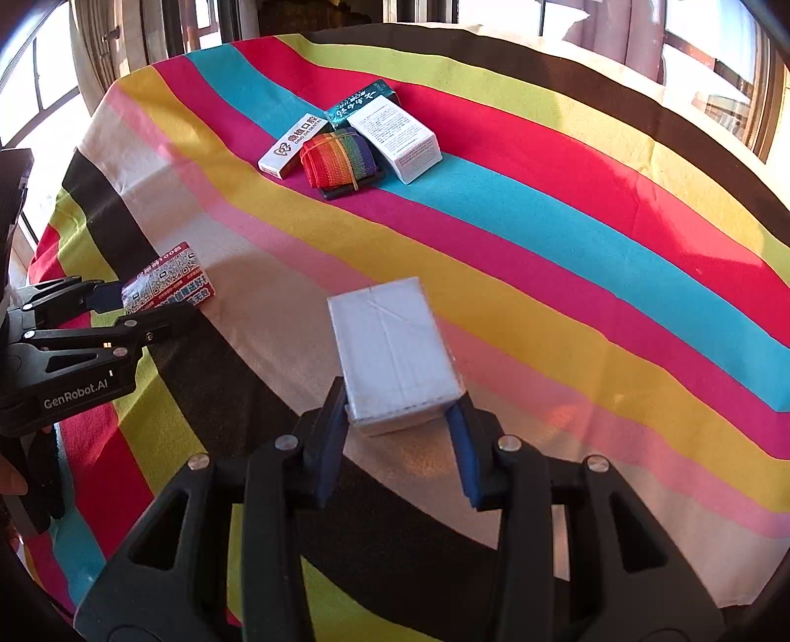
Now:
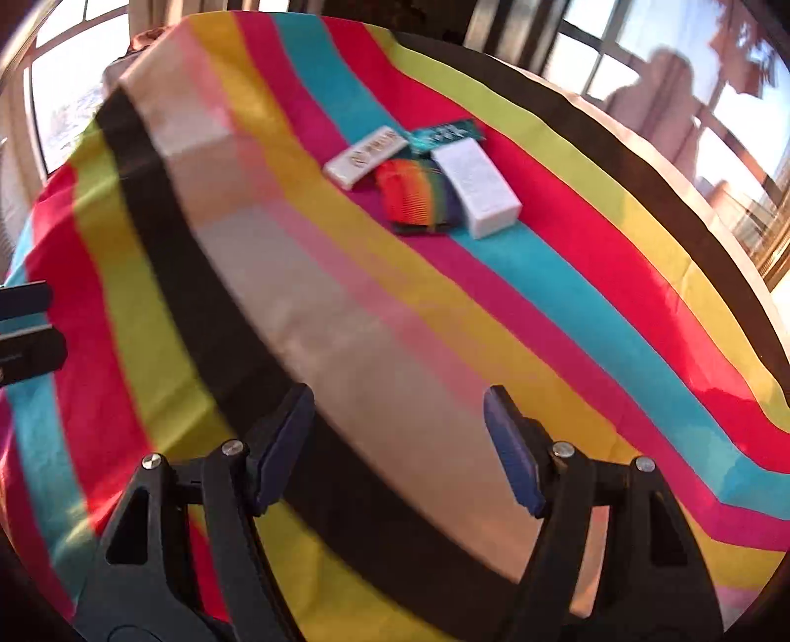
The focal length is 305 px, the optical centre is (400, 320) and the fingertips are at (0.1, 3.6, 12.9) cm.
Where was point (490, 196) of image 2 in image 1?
[402, 137]
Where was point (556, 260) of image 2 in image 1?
[496, 179]
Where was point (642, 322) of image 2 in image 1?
[611, 215]
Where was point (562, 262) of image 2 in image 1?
[503, 180]
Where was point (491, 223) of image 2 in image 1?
[413, 163]
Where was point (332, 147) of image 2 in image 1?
[262, 147]
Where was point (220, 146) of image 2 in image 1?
[164, 175]
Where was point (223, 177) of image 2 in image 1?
[170, 198]
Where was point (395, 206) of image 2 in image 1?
[316, 176]
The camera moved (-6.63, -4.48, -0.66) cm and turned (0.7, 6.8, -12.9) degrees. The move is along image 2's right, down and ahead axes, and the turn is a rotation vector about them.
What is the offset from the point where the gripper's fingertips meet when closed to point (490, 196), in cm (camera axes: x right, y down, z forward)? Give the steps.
Same point in image 1: (402, 137)
Lens distortion: significant, but it mostly cancels in the depth
Without the rotation = (402, 137) rotated by (-0.7, -6.8, 12.9) degrees = (406, 143)
Shift in x = 406 - 490 = -84 px
Pixels from centre = 406 - 400 = 6 px
Depth = (focal length * move right - pixels from centre * move ahead) / shift = (305 * (-6.63) - 6 * (-0.66)) / (-84) = (-2022.15 - (-3.96)) / (-84) = -2018.19 / (-84) = 24.0 cm
Right of the camera ~ 7.8 cm
Down from the camera ~ -10.7 cm
Offset = (right, down, depth) - fingertips = (7.8, -10.7, 24.0) - (0.1, 3.6, 12.9) = (7.7, -14.3, 11.1) cm
If I closed now, would that point be between the fingertips? no
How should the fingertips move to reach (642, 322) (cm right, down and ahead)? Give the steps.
Same point in image 1: (611, 215)
Lens distortion: too large to triangulate
Estimated depth ~ 23.3 cm
Right of the camera ~ 24.2 cm
Down from the camera ~ 0.2 cm
Offset = (right, down, depth) - fingertips = (24.2, 0.2, 23.3) - (0.1, 3.6, 12.9) = (24.1, -3.4, 10.4) cm
If I closed now, would that point be between the fingertips? no
